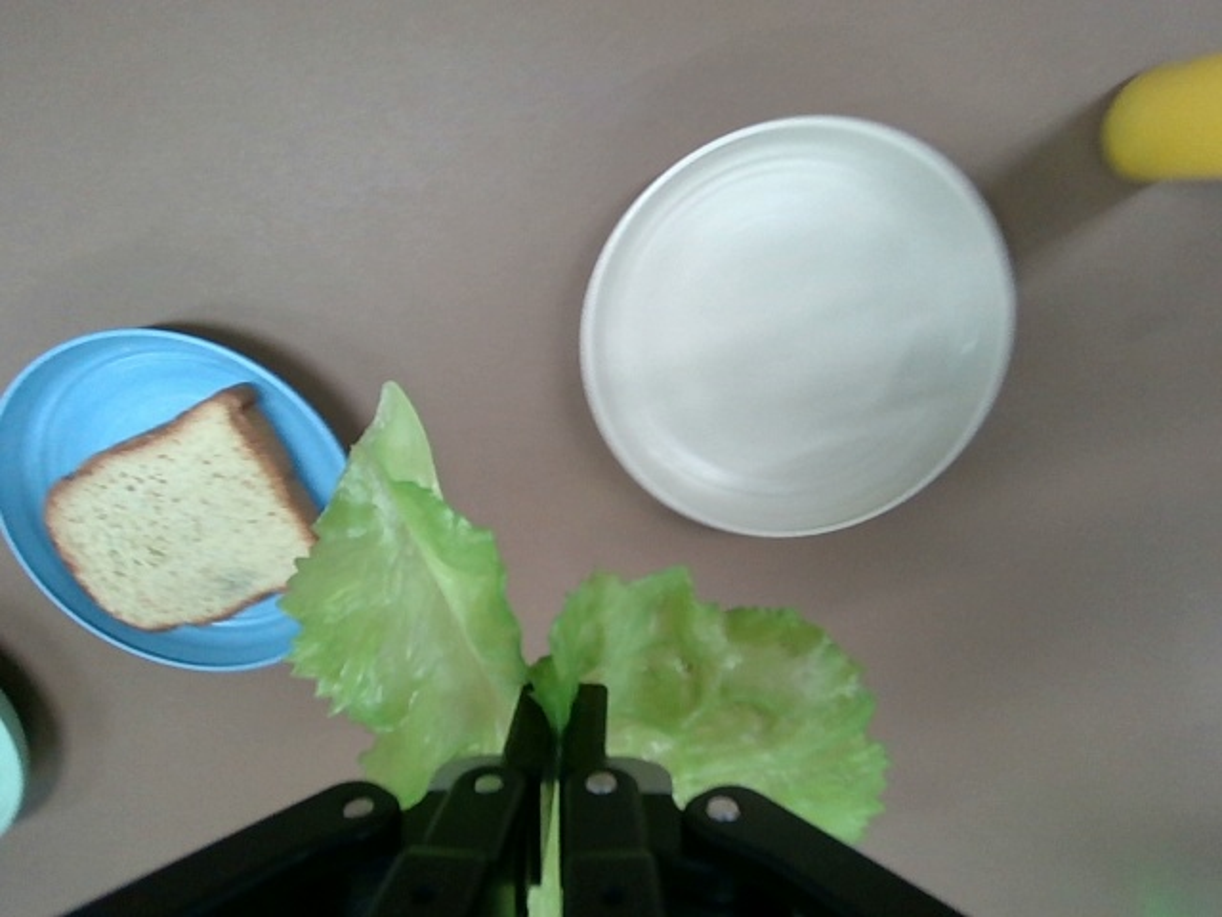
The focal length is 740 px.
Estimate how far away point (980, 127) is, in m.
0.335
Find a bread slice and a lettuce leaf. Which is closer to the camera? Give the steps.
Bread slice: pixel (180, 526), depth: about 39.2 cm
Lettuce leaf: pixel (409, 639), depth: about 15.4 cm
Comparison: 15.4 < 39.2
Closer to the camera: lettuce leaf
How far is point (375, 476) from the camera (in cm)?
15.5
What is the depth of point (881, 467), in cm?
38.0
